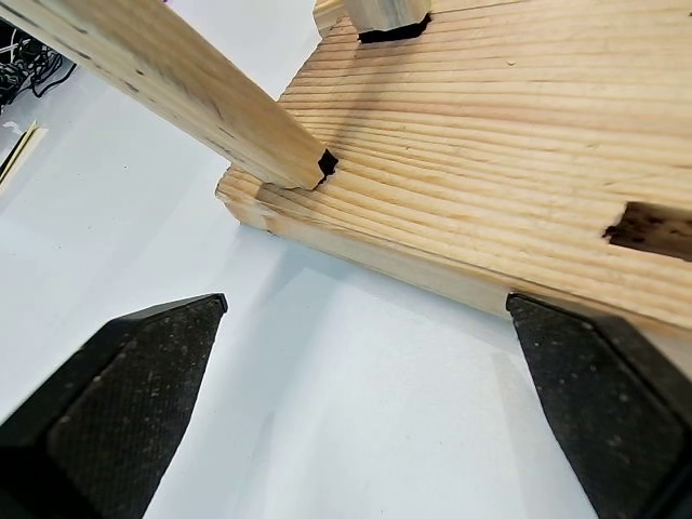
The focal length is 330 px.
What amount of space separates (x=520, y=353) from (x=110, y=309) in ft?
0.766

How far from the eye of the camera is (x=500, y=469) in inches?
3.70

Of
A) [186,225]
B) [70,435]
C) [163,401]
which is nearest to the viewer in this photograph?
[70,435]

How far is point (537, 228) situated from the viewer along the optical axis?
0.094m

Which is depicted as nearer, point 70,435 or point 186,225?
point 70,435

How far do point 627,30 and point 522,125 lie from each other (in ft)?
0.160

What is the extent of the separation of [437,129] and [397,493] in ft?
0.421

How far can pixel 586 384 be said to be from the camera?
6.3 cm

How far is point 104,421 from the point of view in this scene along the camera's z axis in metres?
0.055

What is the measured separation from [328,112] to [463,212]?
0.312 feet

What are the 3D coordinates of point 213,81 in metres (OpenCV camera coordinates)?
(-0.042, -0.059, 0.098)

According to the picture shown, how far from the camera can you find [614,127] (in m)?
0.097

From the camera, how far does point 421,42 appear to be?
15.5 centimetres

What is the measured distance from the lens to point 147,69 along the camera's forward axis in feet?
0.284

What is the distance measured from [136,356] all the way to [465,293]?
9.2 centimetres

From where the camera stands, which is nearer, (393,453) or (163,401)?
(163,401)

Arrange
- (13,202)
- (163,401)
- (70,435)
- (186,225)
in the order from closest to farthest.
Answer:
1. (70,435)
2. (163,401)
3. (186,225)
4. (13,202)

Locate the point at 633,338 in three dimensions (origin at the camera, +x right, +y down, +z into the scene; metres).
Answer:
(0.050, 0.011, 0.059)

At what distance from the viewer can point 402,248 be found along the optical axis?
0.110 meters

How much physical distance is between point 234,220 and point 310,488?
152 millimetres

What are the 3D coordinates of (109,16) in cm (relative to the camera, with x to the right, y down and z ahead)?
(-5.8, -6.3, 7.7)

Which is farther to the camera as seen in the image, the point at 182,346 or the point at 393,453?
the point at 393,453

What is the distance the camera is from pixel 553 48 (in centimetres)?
12.0
